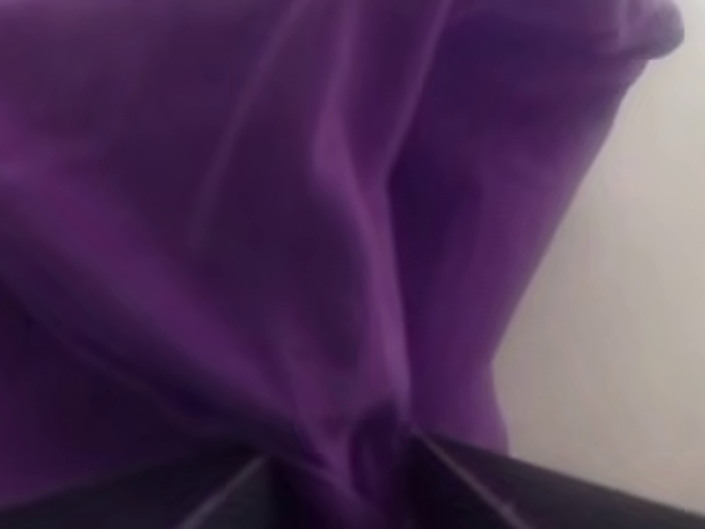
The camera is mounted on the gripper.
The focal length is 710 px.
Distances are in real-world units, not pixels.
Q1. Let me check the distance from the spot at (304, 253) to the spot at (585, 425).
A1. 7 cm.

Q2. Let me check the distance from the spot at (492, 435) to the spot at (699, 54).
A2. 15 cm.

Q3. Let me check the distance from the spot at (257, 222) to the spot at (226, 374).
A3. 2 cm.

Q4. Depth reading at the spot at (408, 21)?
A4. 10 cm.

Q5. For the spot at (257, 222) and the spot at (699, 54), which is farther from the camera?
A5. The spot at (699, 54).

